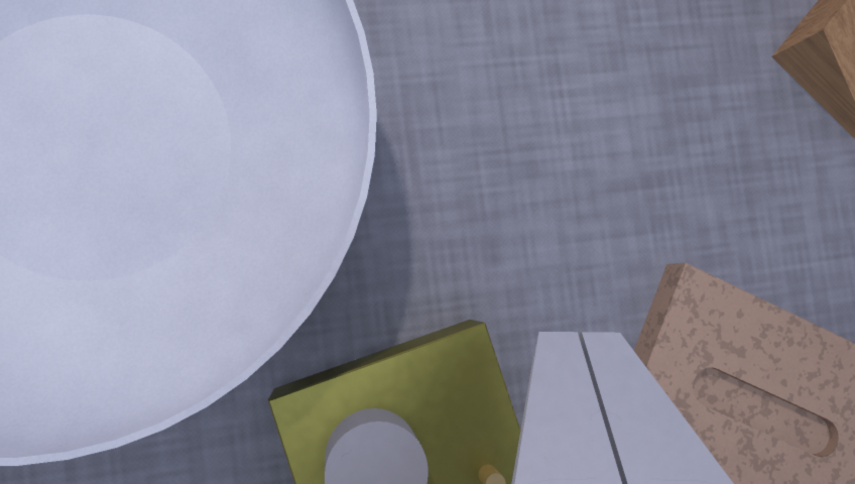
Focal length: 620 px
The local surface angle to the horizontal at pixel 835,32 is 22°.
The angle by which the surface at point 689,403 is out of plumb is 90°.
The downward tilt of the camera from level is 80°.
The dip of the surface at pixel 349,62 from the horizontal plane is 69°.
